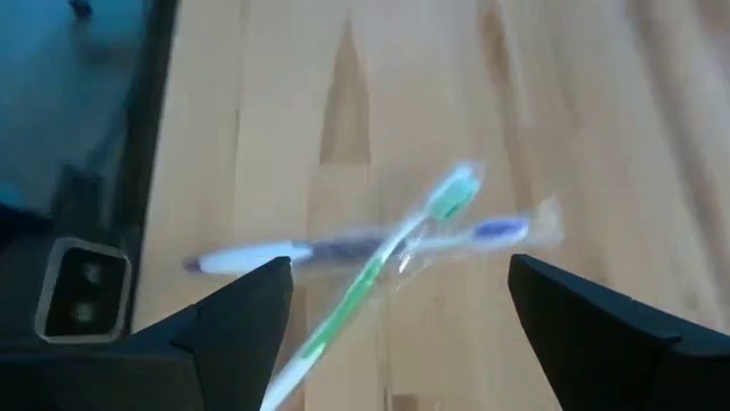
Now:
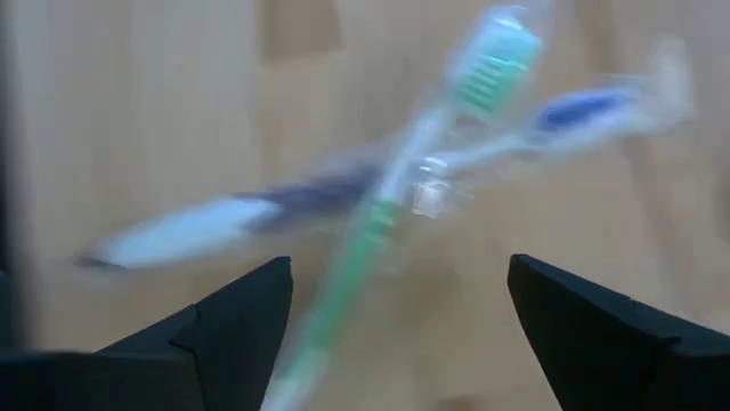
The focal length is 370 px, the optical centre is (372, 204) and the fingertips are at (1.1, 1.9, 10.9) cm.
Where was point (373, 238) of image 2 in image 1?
[368, 283]
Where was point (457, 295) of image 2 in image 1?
[416, 326]
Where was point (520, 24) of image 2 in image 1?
[470, 176]
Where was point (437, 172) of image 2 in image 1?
[415, 250]
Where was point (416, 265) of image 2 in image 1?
[392, 304]
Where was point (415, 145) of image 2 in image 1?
[405, 232]
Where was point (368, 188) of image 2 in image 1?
[371, 253]
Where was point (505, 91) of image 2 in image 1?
[458, 211]
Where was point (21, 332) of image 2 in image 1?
[133, 304]
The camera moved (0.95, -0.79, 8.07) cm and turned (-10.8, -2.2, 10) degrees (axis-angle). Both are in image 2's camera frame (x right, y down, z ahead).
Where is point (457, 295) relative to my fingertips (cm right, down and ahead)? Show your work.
Match in image 1: (416, 326)
Lens distortion: small
With the camera's turn undone = (416, 326) rotated by (10.8, 2.2, -10) degrees = (442, 243)
Parallax in y = 243 - 295 = -52 px
Pixels from centre = 243 - 204 = 39 px
Depth = (focal length · move down - pixels from centre · move ahead) / parallax = (370 · (-0.79) - 39 · 8.07) / (-52) = (-292.3 - 314.73) / (-52) = -607.03 / (-52) = 11.7 cm
Right of the camera = (x - centre x) · depth / focal length = (457 - 372) · 11.7 / 370 = 2.7 cm
Down from the camera = (y - centre y) · depth / focal length = (295 - 204) · 11.7 / 370 = 2.9 cm
Offset = (right, down, depth) - fingertips = (2.7, 2.9, 11.7) - (1.1, 1.9, 10.9) = (1.6, 1.0, 0.8) cm
If I closed now, would that point be between the fingertips? maybe
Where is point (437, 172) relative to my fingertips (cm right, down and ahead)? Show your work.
Match in image 1: (415, 250)
Lens distortion: small
With the camera's turn undone = (415, 250) rotated by (10.8, 2.2, -10) degrees = (431, 171)
Parallax in x = 431 - 437 = -6 px, too small to triangulate
Depth by eye ≈ 12.1 cm
Right of the camera = (x - centre x) · depth / focal length = (437 - 372) · 12.1 / 370 = 2.1 cm
Down from the camera = (y - centre y) · depth / focal length = (172 - 204) · 12.1 / 370 = -1.0 cm
Offset = (right, down, depth) - fingertips = (2.1, -1.0, 12.1) - (1.1, 1.9, 10.9) = (1.0, -2.9, 1.2) cm
If I closed now, would that point be between the fingertips? no
